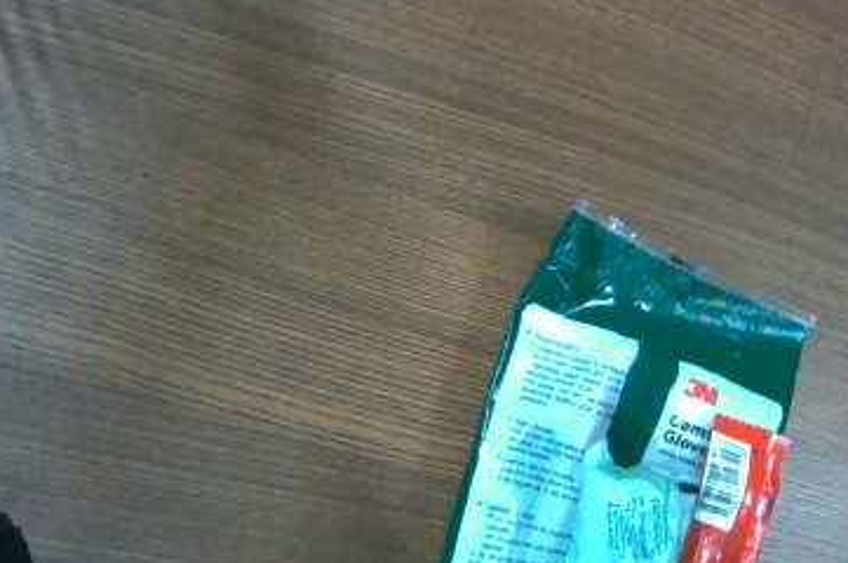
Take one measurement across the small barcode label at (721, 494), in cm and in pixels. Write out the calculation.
True size ~ 3.1 cm
Endpoints: (716, 525), (732, 440)
Size in the image = sqrt((732 - 716)**2 + (525 - 440)**2) = 86 px
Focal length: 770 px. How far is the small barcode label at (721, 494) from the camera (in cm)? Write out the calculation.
Depth = focal length * true size / size in the image = 770 * 3.1 / 86 = 27.8 cm
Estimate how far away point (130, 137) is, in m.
0.277
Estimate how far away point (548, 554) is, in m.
0.292
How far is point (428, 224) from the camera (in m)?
0.306
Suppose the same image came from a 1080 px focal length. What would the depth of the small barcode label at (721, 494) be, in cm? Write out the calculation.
Depth = focal length * true size / size in the image = 1080 * 3.1 / 86 = 38.9 cm
